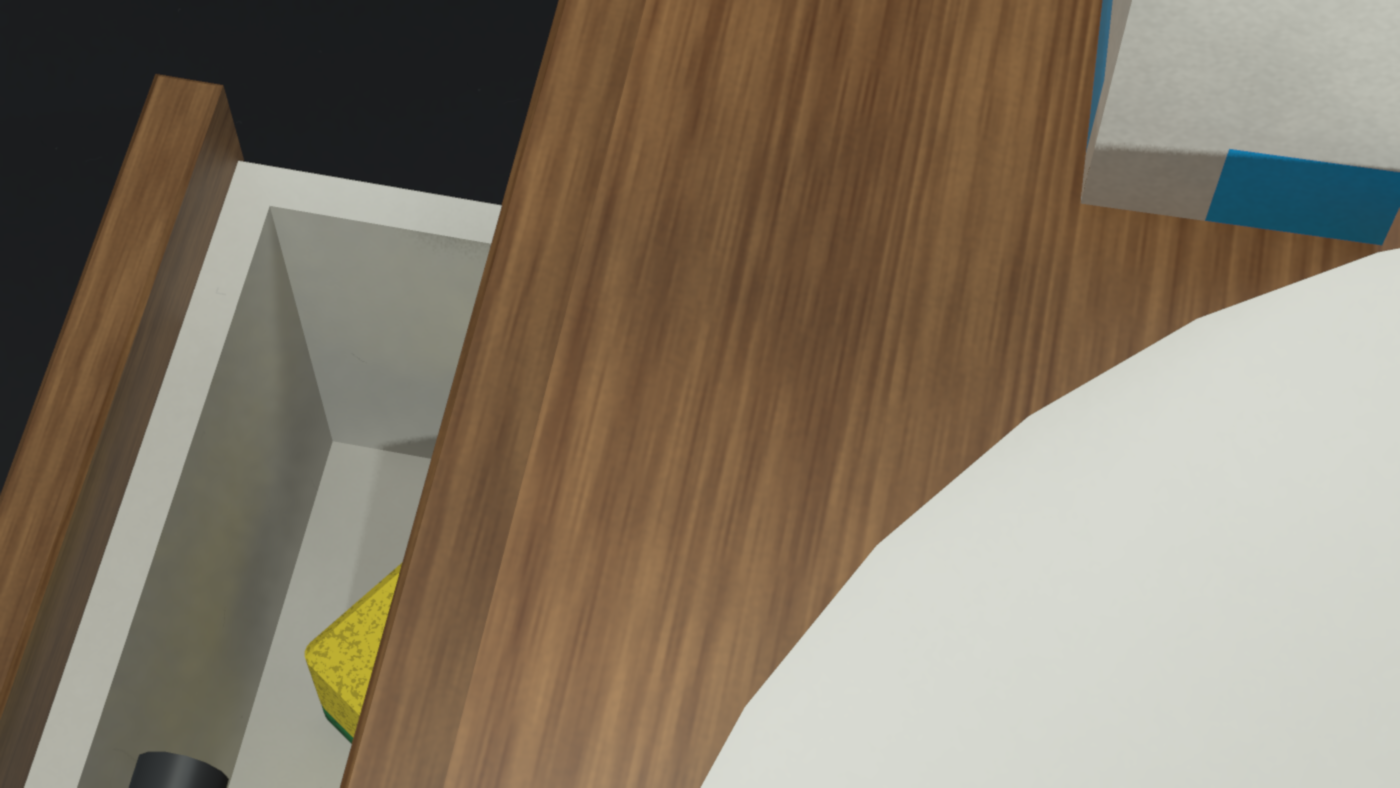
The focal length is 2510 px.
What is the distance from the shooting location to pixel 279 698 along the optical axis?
49.1 cm

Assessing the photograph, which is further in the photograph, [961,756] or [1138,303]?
[1138,303]

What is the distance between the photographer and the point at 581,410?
0.777 ft

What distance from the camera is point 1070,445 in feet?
0.717

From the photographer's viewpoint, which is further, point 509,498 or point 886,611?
point 509,498

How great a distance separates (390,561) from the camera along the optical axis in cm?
50.6

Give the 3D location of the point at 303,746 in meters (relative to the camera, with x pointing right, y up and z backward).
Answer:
(-0.077, -0.068, -0.487)

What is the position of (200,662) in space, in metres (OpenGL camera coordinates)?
(-0.089, -0.048, -0.447)

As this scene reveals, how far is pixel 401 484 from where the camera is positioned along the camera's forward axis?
20.24 inches

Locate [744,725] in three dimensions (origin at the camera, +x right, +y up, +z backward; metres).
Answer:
(0.004, -0.027, -0.206)

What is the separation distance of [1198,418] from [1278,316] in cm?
1.3

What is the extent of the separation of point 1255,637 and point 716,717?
1.86 inches

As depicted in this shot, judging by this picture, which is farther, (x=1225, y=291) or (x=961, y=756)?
(x=1225, y=291)

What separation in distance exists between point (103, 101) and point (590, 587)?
78.8 centimetres

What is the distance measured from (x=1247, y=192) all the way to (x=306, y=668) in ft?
0.965

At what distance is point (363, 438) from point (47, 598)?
13.6 centimetres

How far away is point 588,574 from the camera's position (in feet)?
0.751

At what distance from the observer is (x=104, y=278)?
40.8 centimetres

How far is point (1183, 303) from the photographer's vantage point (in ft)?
0.797

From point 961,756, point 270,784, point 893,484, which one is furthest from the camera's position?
point 270,784

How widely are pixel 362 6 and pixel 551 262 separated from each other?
710 mm

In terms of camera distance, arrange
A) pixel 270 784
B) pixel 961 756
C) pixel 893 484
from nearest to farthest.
pixel 961 756 < pixel 893 484 < pixel 270 784

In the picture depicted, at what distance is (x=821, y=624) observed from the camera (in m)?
0.210
